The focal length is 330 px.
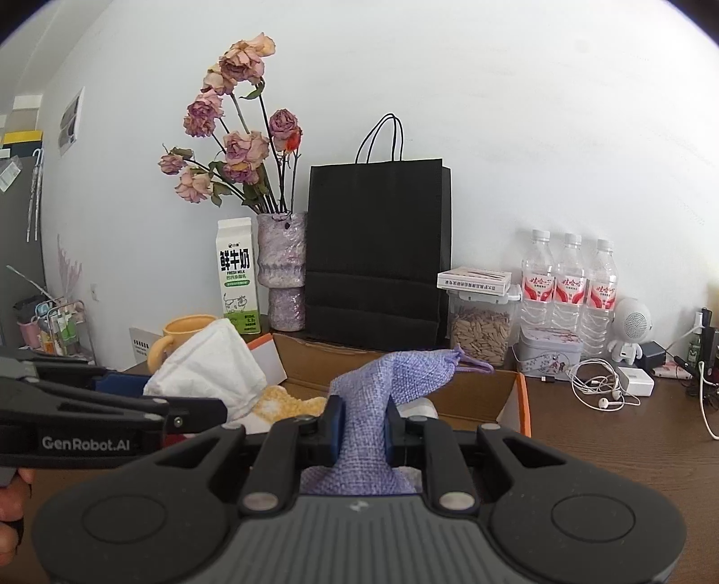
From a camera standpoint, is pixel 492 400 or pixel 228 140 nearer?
pixel 492 400

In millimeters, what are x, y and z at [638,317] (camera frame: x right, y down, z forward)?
(480, -12, 428)

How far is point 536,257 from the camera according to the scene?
514 millimetres

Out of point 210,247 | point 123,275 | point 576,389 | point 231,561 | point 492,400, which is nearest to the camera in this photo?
point 231,561

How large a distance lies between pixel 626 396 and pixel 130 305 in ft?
5.007

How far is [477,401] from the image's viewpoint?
0.358 metres

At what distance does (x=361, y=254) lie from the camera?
22.09 inches

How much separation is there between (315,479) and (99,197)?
5.287 feet

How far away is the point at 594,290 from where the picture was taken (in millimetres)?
469

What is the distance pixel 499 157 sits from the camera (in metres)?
0.516

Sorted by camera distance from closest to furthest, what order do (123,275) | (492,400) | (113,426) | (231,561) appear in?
(231,561), (113,426), (492,400), (123,275)

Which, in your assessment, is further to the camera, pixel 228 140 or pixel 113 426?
pixel 228 140

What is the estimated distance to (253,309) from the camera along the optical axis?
0.640 metres

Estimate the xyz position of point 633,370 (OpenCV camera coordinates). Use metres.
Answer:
(0.445, 0.075, 0.406)

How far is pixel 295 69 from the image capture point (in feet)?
1.990

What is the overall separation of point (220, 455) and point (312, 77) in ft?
2.610

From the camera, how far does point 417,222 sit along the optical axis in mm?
503

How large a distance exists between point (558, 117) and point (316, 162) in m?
0.507

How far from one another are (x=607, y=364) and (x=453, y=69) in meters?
0.599

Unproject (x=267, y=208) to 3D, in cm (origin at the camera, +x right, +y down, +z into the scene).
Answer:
(-18.1, -22.6, 60.7)

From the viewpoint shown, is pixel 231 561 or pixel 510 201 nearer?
pixel 231 561

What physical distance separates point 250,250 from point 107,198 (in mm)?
1024

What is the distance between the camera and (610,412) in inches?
13.92
